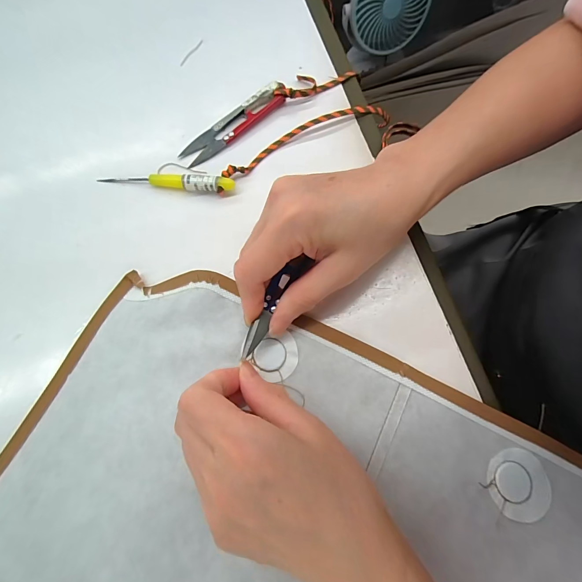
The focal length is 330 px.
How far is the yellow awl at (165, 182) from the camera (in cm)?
25.1
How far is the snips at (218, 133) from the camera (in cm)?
26.3
